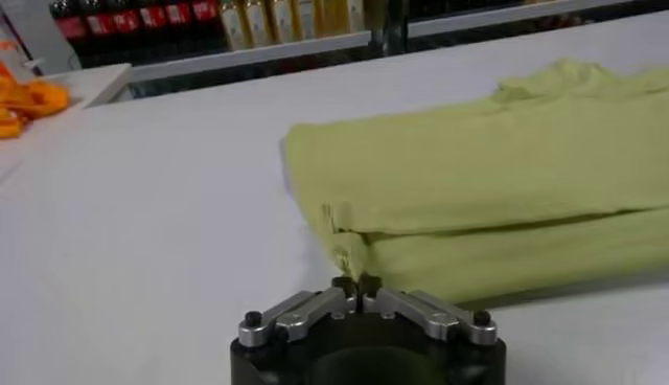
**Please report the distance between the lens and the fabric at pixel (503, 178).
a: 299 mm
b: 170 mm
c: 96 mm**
a

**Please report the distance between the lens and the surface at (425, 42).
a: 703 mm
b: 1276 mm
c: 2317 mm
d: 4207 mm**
b

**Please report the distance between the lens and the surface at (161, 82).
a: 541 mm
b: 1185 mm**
b

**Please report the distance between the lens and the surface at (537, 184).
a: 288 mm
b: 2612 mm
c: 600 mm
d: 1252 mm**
a

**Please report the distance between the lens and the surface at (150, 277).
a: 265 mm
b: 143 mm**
a

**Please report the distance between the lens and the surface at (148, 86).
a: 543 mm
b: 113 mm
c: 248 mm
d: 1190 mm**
d

